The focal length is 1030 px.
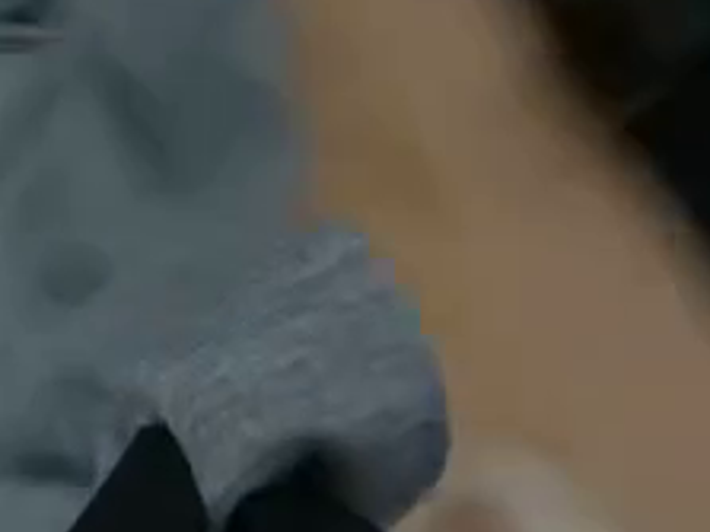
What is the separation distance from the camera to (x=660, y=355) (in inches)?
13.86

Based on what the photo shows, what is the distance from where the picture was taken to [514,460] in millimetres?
330

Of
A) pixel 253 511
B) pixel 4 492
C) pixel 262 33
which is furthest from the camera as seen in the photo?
pixel 262 33

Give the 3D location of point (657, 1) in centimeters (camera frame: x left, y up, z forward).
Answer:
(-8.6, 7.8, 33.4)

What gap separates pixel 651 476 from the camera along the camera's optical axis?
0.338 meters

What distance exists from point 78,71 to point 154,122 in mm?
34

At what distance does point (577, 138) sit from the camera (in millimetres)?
375

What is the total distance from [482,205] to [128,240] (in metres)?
0.118

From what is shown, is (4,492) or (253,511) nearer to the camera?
(253,511)

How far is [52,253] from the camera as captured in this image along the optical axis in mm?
331

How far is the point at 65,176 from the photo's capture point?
0.341 meters

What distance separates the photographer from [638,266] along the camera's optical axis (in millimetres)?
362

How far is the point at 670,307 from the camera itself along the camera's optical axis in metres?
0.358

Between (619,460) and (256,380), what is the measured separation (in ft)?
0.847

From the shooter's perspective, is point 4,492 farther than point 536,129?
No

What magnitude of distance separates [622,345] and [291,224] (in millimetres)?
111

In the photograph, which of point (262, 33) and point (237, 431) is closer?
point (237, 431)

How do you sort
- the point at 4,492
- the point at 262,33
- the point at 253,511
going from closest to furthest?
the point at 253,511
the point at 4,492
the point at 262,33

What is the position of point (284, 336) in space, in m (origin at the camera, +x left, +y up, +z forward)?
(0.007, -0.007, 0.105)

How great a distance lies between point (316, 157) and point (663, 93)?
0.108m

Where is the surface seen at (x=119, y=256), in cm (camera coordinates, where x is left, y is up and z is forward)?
(7.8, 0.3, 33.4)

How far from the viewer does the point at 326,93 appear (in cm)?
36.7

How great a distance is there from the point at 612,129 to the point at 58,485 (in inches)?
8.63
